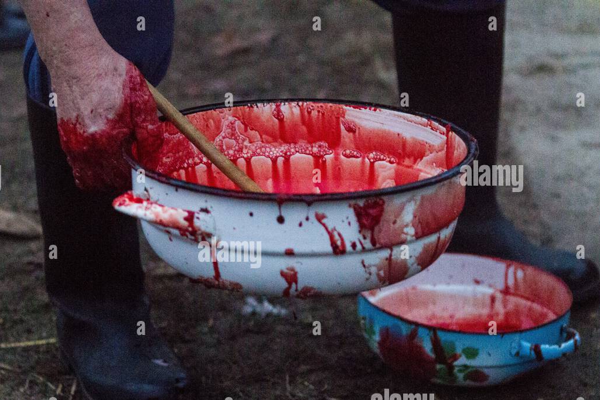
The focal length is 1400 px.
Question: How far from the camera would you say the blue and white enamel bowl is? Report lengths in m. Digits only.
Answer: 1.88

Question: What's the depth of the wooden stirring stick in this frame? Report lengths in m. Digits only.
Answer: 1.47

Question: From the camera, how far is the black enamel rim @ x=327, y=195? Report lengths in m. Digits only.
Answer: 1.33

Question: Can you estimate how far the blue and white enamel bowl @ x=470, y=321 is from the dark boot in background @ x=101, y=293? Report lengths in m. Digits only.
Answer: 0.50

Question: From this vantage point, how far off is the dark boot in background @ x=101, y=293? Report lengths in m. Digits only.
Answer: 1.76

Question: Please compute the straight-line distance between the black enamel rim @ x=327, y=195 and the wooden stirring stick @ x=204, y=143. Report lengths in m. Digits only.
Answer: 0.20

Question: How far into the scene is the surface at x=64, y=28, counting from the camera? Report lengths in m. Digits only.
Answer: 1.44

